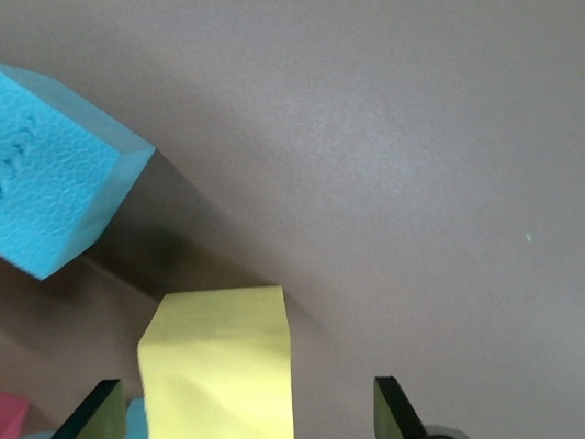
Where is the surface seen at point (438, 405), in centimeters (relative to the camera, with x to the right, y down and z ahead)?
(8.7, 11.1, 25.1)

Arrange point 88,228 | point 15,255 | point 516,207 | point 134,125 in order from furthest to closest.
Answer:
point 516,207, point 134,125, point 88,228, point 15,255

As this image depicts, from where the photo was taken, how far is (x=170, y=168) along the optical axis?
0.692 ft

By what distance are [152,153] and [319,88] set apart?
8.8 centimetres

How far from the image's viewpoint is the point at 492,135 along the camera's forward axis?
0.730 ft

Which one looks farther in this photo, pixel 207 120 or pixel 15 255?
pixel 207 120

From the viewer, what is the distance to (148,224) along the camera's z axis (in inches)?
8.47

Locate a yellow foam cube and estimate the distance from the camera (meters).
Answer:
(217, 373), 0.169 meters

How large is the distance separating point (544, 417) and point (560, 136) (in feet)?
0.553

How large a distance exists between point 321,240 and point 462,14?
13.1 cm

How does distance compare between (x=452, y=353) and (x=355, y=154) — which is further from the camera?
(x=452, y=353)

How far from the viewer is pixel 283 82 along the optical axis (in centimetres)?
20.8

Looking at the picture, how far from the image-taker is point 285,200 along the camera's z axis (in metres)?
0.219

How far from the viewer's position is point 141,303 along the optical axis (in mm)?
223

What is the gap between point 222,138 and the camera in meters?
0.210

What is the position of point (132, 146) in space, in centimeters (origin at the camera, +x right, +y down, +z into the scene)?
(-6.6, -3.0, 17.4)

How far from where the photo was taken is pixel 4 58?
194 mm

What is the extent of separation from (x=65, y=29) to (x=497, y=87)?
0.211 m
